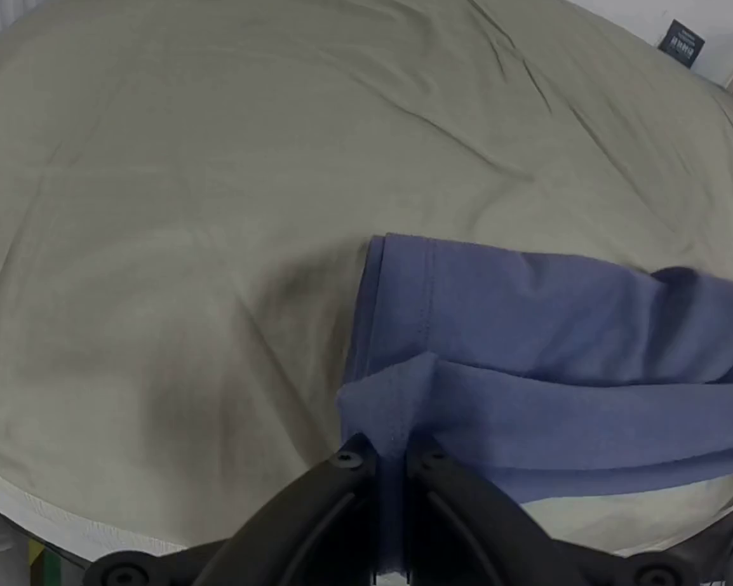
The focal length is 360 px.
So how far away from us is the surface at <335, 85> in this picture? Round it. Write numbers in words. twenty-four centimetres
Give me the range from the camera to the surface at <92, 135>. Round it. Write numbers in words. nineteen centimetres
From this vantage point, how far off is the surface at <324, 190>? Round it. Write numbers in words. nineteen centimetres
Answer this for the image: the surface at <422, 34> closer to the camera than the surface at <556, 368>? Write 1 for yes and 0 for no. 0
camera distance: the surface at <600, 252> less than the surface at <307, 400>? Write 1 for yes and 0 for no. 0
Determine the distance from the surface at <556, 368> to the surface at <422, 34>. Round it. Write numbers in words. thirty-four centimetres
